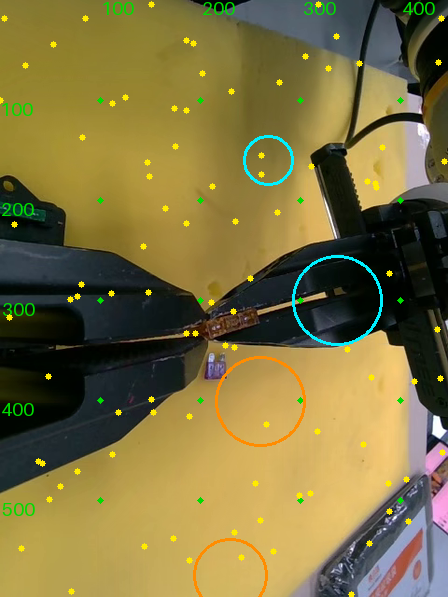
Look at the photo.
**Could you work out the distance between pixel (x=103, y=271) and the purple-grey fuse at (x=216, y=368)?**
I'd say 20.3 centimeters.

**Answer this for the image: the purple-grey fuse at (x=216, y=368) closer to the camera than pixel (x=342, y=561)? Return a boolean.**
True

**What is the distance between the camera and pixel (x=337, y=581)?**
About 42.2 centimeters.

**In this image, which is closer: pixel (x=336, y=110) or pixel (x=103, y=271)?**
Pixel (x=103, y=271) is closer to the camera.

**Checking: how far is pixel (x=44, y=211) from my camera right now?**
Looks like 15.9 centimeters.

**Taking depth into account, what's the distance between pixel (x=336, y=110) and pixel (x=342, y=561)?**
My estimate is 48.8 centimeters.

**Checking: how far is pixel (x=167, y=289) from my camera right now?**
Maybe 8.0 centimeters.

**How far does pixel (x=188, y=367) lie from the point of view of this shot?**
8.2 centimeters.

